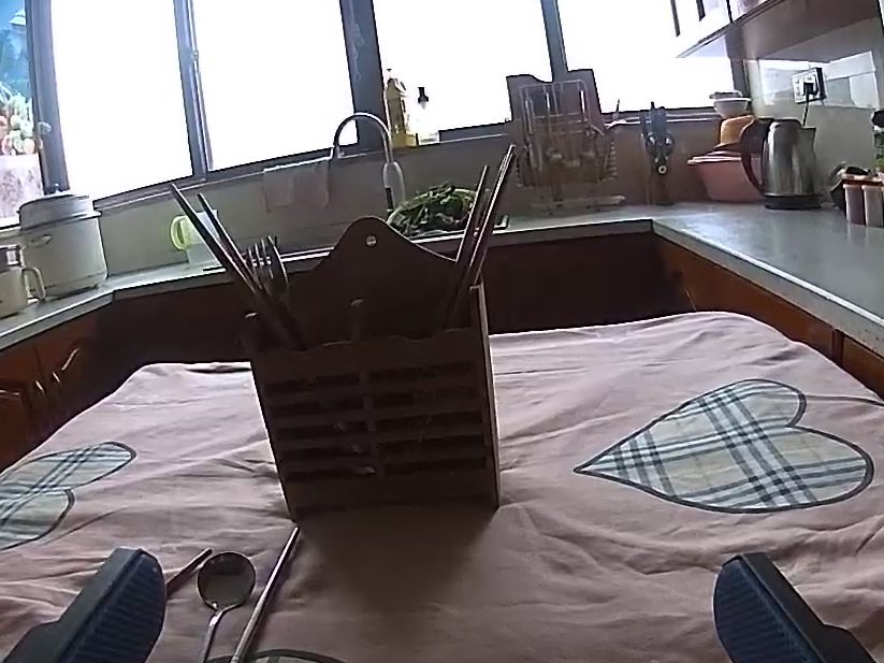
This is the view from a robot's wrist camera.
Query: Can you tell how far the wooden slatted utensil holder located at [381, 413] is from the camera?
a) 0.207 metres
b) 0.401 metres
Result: b)
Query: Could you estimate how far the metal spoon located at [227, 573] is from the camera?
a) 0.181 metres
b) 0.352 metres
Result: b)
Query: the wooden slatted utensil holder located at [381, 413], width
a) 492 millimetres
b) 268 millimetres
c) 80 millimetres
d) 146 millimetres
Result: d)
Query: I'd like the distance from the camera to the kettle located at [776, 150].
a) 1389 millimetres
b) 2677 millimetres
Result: a)
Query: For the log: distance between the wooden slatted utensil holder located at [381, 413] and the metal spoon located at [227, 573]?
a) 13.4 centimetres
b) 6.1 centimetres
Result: a)
